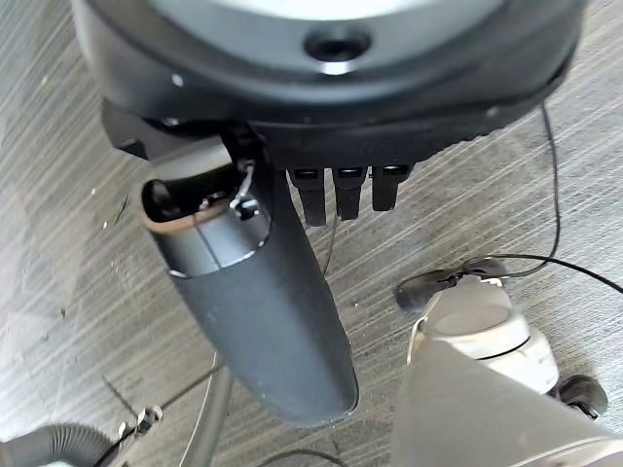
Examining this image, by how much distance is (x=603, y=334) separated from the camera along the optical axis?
1.695 ft

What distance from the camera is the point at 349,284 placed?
0.649 m

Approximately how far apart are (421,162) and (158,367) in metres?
0.869

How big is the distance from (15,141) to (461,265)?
1.405 meters

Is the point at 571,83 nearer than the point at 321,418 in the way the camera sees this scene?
No

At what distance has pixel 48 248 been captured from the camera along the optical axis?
948 mm

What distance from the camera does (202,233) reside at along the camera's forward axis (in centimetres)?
6.6

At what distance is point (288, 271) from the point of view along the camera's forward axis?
8.0 centimetres

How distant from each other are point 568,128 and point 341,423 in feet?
2.449

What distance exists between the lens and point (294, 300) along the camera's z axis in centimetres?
8.2

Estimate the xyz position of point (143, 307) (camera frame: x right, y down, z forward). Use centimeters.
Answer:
(-47.6, 18.4, 83.9)

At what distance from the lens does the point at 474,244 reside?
56.7cm

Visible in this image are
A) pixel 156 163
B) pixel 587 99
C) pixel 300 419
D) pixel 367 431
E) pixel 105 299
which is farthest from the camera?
pixel 105 299

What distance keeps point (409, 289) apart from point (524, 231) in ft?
0.761

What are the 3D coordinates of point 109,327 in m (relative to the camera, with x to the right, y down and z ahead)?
(-0.605, 0.252, 0.885)

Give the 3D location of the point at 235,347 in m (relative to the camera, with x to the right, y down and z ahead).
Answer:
(-0.021, 0.029, 0.083)

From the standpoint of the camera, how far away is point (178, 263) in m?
0.069

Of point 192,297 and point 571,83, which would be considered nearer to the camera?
point 192,297

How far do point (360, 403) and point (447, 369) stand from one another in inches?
19.56

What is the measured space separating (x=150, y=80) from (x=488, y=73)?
0.185 feet

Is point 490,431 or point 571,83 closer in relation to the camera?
point 490,431

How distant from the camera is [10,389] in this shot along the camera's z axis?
1.048 m

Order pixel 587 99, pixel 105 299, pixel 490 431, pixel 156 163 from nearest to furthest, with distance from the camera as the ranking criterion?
pixel 156 163 → pixel 490 431 → pixel 587 99 → pixel 105 299
